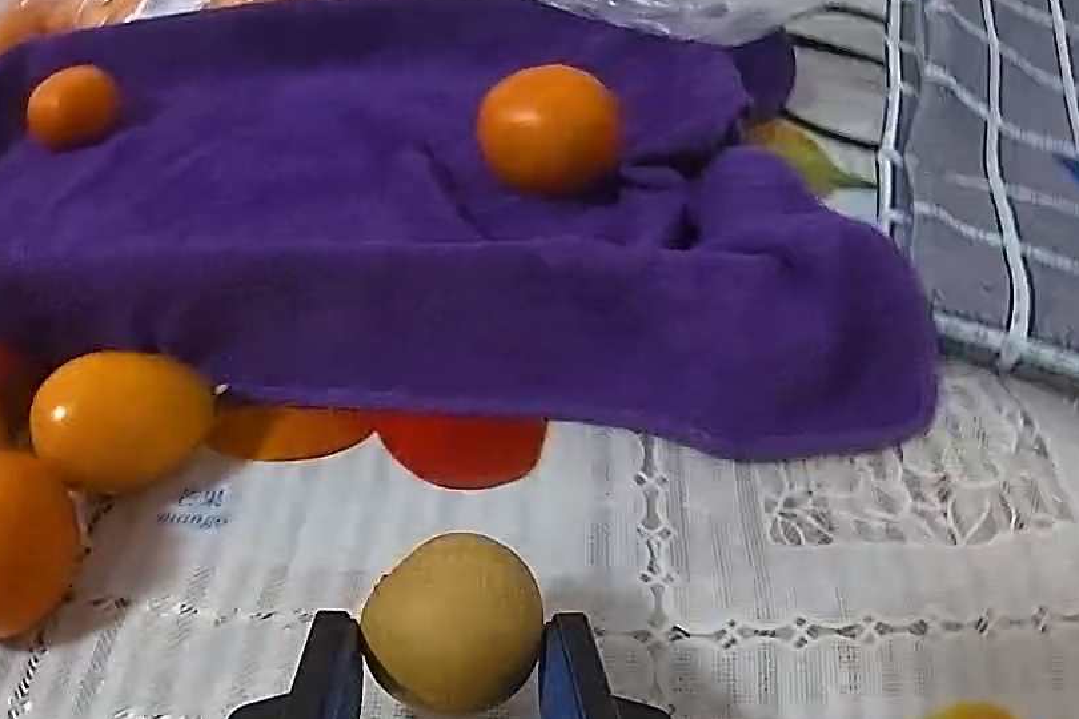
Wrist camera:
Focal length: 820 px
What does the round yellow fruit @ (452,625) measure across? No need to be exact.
Around 3 centimeters
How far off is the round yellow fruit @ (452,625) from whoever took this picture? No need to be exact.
Around 11 centimeters
